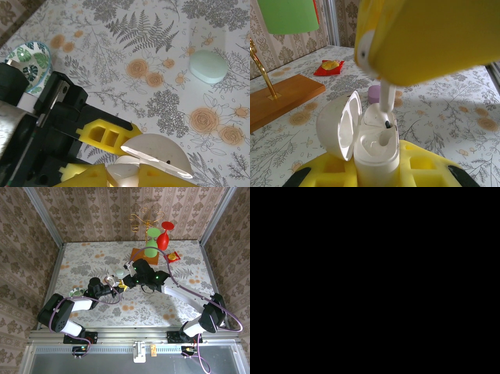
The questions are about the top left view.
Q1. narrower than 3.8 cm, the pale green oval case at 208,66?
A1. No

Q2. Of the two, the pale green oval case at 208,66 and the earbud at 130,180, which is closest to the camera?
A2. The earbud

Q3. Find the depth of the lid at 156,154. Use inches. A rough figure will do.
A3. Approximately 4 in

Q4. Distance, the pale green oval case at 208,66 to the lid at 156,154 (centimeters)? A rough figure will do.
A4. Approximately 22 cm

